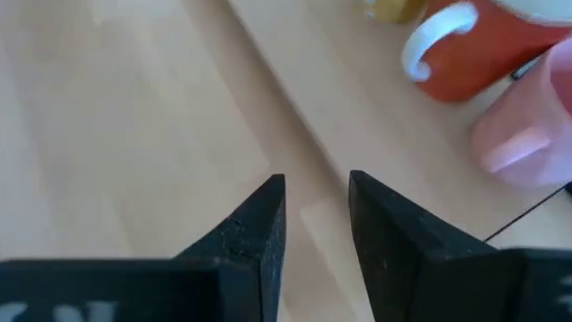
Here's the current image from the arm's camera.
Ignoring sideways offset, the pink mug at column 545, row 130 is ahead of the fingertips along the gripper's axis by 3.9 in.
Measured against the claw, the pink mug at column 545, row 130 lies right.
